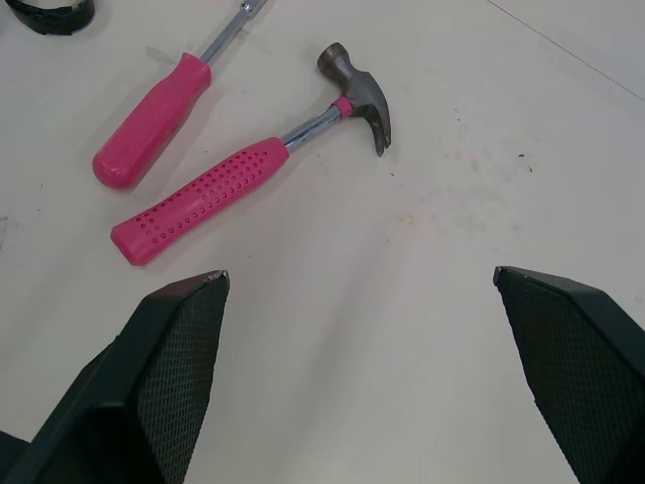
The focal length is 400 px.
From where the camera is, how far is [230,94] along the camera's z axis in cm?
24.1

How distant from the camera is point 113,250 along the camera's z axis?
0.685 feet

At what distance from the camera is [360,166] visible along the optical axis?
251mm

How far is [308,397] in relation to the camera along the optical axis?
0.685 ft

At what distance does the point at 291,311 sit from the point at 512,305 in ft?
0.464

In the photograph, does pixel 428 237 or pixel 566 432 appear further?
pixel 428 237

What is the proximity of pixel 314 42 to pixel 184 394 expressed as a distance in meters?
0.250

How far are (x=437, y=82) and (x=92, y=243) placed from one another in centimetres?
24.5

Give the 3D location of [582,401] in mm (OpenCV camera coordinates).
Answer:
(45, 27, 69)

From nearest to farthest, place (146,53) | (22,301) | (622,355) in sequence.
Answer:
(622,355) → (22,301) → (146,53)

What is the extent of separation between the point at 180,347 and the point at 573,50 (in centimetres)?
38.7

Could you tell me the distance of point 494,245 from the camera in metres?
0.261

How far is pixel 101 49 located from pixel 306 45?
0.408 ft

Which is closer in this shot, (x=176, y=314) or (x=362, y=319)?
(x=176, y=314)

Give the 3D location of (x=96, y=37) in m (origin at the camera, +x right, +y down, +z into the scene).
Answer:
(-0.134, -0.122, 0.231)

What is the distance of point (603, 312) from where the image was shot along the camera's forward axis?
68 mm

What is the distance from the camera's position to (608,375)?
0.205 ft

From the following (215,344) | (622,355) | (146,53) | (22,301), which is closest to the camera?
(622,355)

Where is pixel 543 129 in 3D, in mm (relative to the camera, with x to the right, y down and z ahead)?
(167, -88, 296)

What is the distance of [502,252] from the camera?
0.859 feet

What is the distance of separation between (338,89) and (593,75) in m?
0.227

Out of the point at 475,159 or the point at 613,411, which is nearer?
the point at 613,411

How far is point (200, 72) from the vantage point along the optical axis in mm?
223
